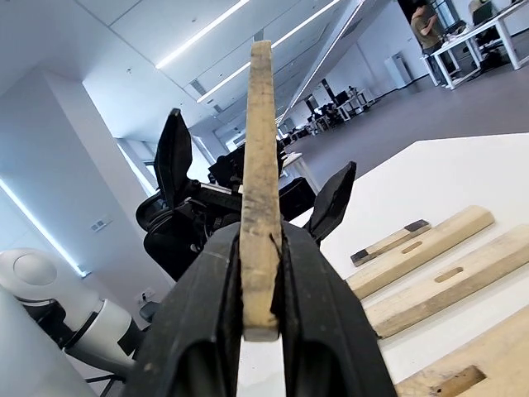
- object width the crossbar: 0.5 in
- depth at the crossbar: 3.8 in
